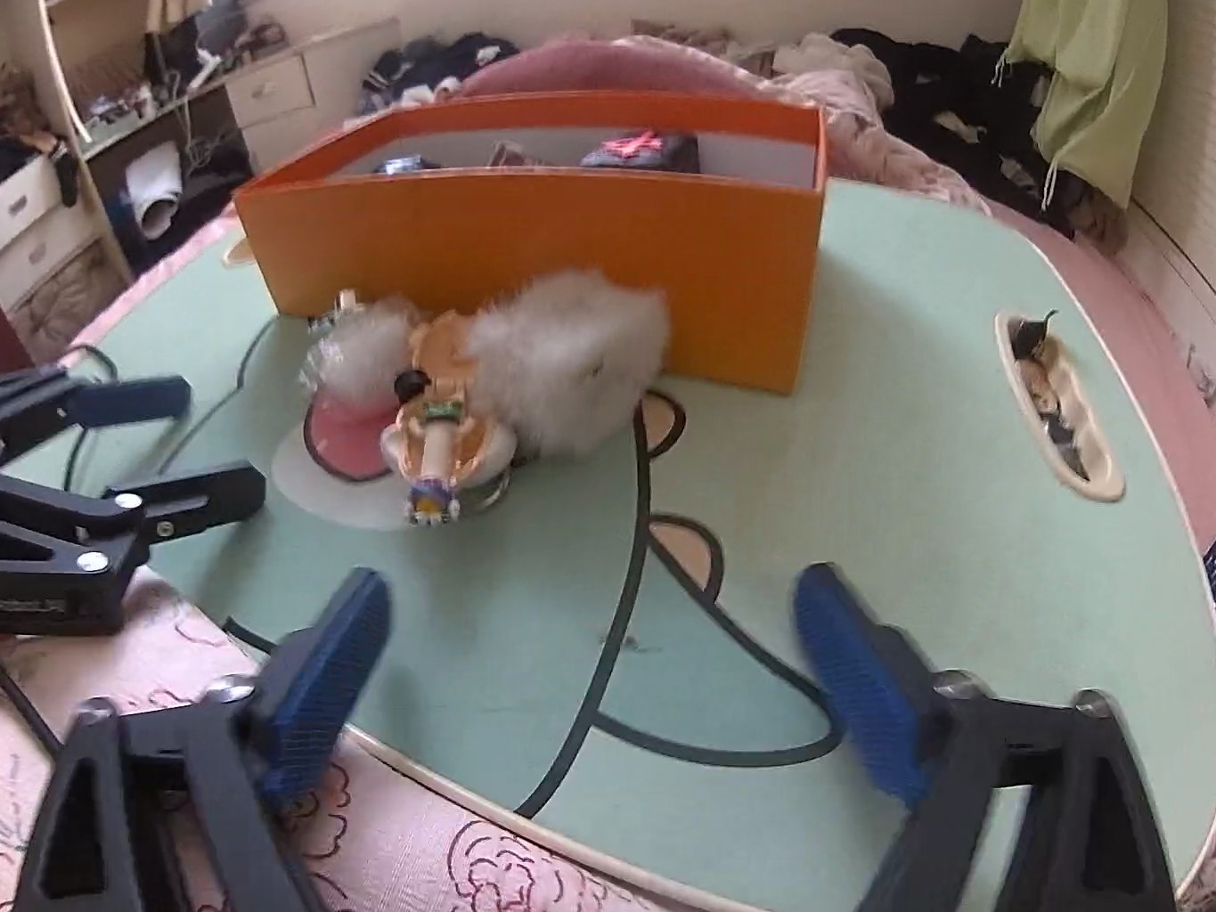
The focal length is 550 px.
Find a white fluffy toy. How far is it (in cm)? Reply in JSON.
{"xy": [569, 357], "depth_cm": 13.2}
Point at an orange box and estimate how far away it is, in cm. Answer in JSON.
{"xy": [727, 240], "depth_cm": 13.7}
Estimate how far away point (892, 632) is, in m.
0.079
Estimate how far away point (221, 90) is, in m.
1.275
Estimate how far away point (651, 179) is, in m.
0.132
